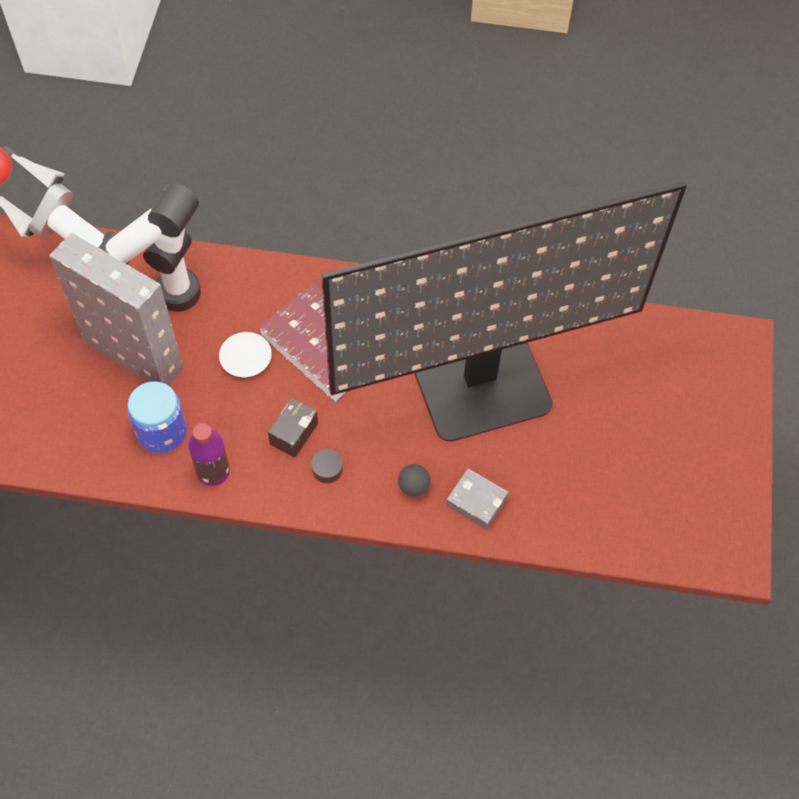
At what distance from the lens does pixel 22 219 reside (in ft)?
7.09

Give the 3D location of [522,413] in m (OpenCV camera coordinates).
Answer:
(0.220, 0.025, 2.176)

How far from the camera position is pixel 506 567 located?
9.361 feet

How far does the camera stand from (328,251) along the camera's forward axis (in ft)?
10.75

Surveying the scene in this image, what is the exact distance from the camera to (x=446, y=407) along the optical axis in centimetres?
217.9

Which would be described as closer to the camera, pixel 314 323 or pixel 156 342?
pixel 156 342

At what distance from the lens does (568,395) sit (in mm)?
2206

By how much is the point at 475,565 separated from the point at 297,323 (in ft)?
2.94

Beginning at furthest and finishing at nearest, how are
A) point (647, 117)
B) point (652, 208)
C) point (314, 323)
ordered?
point (647, 117) > point (314, 323) > point (652, 208)

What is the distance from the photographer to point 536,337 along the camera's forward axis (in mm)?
2093

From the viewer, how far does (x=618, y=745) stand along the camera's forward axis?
266.1 centimetres

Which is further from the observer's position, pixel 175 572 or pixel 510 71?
pixel 510 71

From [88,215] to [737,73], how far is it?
6.339 feet

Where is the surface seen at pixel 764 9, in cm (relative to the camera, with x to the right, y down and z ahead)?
(112.2, -120.1, 373.5)

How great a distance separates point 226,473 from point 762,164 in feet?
6.72

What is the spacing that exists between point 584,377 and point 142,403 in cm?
79.4

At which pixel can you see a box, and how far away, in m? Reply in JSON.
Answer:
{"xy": [477, 498], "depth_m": 2.072}

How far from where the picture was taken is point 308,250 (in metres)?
3.28
